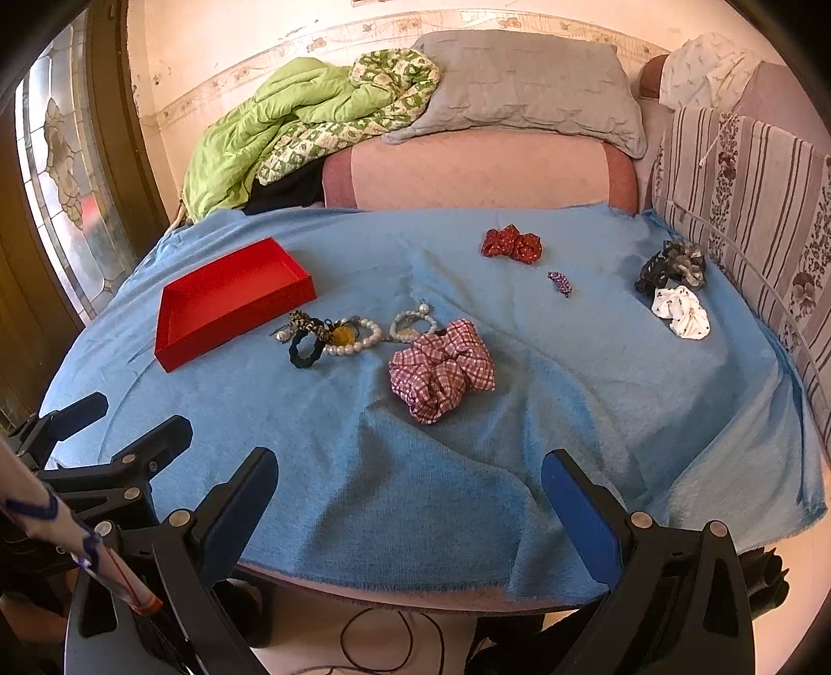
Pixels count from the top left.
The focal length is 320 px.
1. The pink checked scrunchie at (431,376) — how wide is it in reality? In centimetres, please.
8.3 centimetres
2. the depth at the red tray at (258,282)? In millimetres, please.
470 millimetres
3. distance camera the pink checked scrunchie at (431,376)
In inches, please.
9.7 inches
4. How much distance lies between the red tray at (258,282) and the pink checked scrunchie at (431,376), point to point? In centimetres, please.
37.4 centimetres
